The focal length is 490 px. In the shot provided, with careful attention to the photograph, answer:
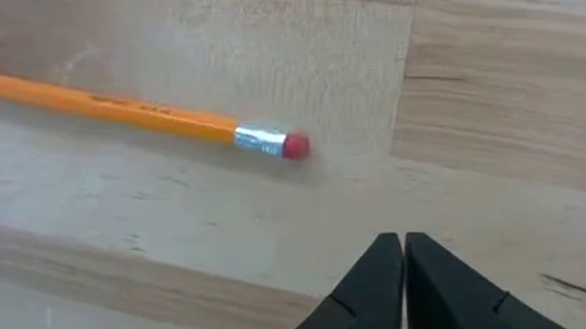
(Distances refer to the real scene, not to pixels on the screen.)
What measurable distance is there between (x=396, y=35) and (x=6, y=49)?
0.123 meters

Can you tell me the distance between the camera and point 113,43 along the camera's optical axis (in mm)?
158

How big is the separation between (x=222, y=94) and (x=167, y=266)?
5.5 cm

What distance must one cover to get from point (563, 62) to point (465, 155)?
0.034 m

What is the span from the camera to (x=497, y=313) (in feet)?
0.214

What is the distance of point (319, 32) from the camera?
0.452 ft

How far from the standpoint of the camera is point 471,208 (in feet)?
0.416

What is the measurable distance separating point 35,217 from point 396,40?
0.416 feet

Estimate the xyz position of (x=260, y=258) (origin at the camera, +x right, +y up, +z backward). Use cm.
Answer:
(-0.9, -2.8, -14.7)

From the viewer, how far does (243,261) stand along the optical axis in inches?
5.85

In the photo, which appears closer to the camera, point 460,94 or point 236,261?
point 460,94

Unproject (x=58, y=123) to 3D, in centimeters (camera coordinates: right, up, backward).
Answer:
(-7.2, 1.3, -16.6)

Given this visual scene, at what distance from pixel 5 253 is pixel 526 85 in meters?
0.170

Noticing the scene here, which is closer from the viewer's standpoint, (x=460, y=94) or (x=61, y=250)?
(x=460, y=94)

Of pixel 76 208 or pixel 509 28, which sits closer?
pixel 509 28

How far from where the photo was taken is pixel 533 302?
4.83 inches

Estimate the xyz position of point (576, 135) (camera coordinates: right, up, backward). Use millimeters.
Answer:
(72, 8, -117)

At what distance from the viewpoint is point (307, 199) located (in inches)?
5.57

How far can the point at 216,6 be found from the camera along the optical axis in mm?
147

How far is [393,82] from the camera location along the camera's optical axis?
132 millimetres
